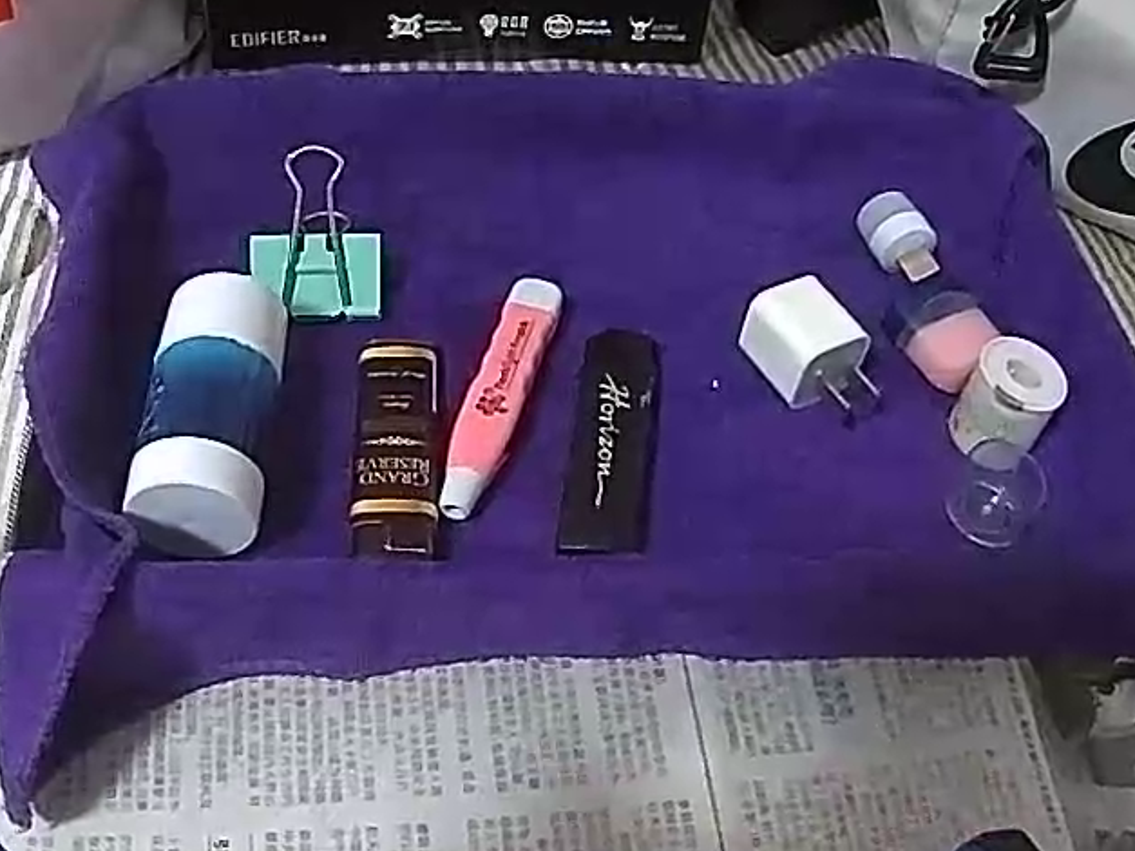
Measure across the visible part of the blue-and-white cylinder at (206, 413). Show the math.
Real span ≈ 3.4 cm
Edges: (146, 405), (271, 423)
Span in the image = √((271 − 146)² + (423 − 405)²) = 126 px
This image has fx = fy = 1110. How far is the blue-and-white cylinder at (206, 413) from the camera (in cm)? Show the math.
Distance = focal length × real span / span in the image = 1110 × 3.4 / 126 = 30.0 cm
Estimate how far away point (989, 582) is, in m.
0.264
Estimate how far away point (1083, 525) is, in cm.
31.2
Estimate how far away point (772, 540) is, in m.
0.305
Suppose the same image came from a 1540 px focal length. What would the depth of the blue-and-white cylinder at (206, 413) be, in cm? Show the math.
Distance = focal length × real span / span in the image = 1540 × 3.4 / 126 = 41.6 cm
